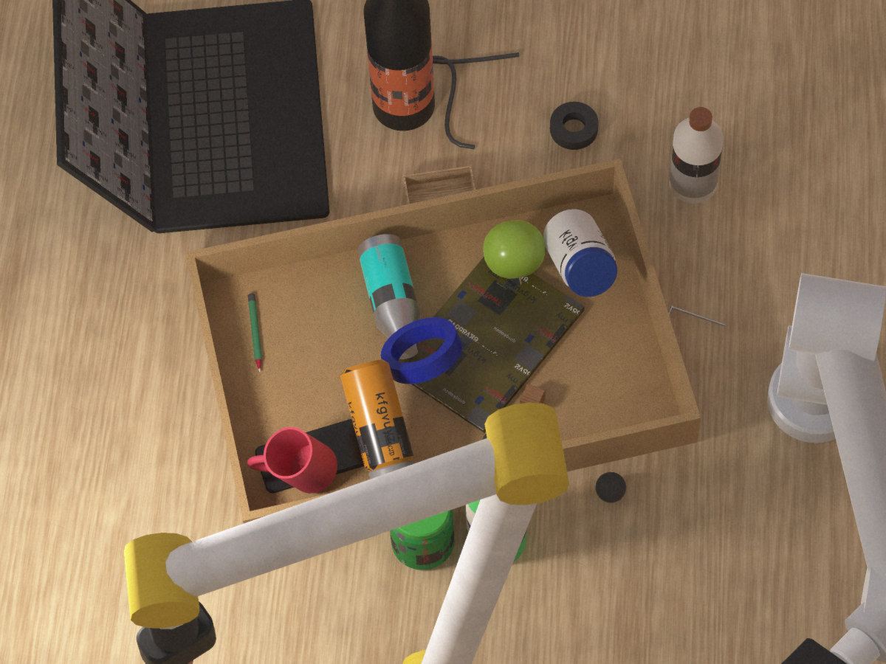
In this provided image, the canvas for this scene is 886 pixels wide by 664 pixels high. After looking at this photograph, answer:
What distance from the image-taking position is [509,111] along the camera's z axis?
142.10 inches

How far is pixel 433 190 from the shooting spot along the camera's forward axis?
3550mm

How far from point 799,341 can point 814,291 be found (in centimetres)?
6.2

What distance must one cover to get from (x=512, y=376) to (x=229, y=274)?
0.415 meters

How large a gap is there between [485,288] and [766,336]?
38.2 centimetres

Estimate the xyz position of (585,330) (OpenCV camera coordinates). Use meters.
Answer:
(0.191, -0.001, 3.444)

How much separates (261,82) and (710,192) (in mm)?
651

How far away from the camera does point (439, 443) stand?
337.4cm

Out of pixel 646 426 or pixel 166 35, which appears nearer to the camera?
pixel 646 426

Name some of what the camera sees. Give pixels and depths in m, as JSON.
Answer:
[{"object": "hex key", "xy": [695, 315], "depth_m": 3.451}, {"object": "jar", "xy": [377, 417], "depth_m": 3.270}]

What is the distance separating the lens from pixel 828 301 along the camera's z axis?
9.848ft

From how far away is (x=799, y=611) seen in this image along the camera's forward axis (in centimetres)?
325.7

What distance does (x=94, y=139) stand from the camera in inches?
135.53

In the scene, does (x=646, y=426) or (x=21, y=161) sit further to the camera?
(x=21, y=161)

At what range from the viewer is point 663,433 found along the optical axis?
3.318m

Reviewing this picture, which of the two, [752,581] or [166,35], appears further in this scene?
[166,35]

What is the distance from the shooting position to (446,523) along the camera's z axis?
321.3 centimetres

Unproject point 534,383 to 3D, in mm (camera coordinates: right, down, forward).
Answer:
(121, 68, 3411)
